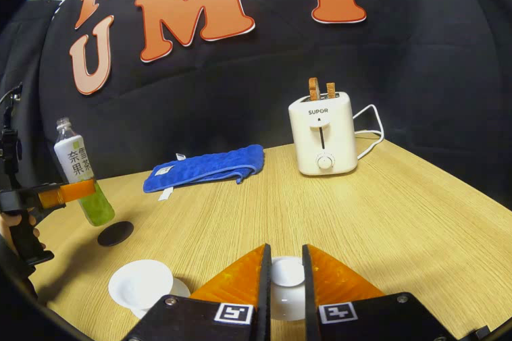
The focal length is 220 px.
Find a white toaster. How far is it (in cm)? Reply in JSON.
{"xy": [322, 117], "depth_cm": 38.3}
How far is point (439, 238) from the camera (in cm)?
18.2
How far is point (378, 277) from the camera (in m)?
0.164
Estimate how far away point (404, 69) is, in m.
0.549
